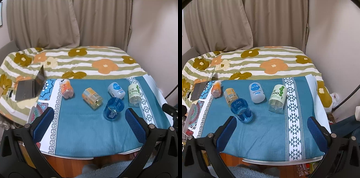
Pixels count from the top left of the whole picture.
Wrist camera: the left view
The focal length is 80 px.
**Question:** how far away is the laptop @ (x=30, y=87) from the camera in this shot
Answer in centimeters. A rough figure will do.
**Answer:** 69 centimeters from the camera.

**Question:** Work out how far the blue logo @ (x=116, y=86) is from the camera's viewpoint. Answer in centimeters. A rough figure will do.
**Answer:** It's 38 centimeters away.

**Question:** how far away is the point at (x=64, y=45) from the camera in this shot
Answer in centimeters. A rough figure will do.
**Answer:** It's about 127 centimeters away.

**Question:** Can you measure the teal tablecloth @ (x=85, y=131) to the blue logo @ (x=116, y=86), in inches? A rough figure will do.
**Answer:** Looks like 10 inches.

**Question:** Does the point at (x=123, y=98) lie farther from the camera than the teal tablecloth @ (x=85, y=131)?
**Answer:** yes

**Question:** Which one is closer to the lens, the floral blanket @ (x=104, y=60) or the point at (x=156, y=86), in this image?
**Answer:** The nearer one is the point at (x=156, y=86).

